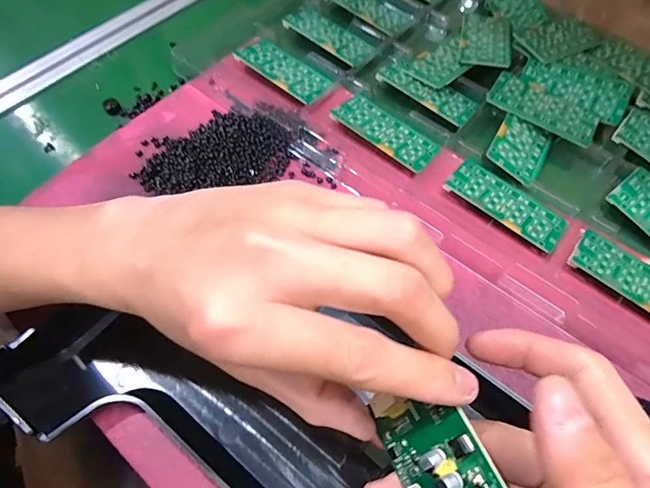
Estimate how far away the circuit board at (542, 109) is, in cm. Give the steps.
Endpoints: (493, 85), (595, 132)
Actual size ≈ 10.1 cm
Size in pixels = √((595 - 493)² + (132 - 85)²) = 112 px
Focal length ≈ 440 px
Distance from the camera = focal length · actual size / size in pixels = 440 · 10.1 / 112 = 39.7 cm
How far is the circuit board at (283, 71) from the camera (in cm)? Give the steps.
Endpoints: (247, 45), (321, 94)
Actual size ≈ 8.4 cm
Size in pixels = √((321 - 247)² + (94 - 45)²) = 89 px
Distance from the camera = focal length · actual size / size in pixels = 440 · 8.4 / 89 = 41.5 cm
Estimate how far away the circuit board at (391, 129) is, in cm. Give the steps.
Endpoints: (342, 103), (430, 161)
Actual size ≈ 9.2 cm
Size in pixels = √((430 - 342)² + (161 - 103)²) = 105 px
Distance from the camera = focal length · actual size / size in pixels = 440 · 9.2 / 105 = 38.6 cm
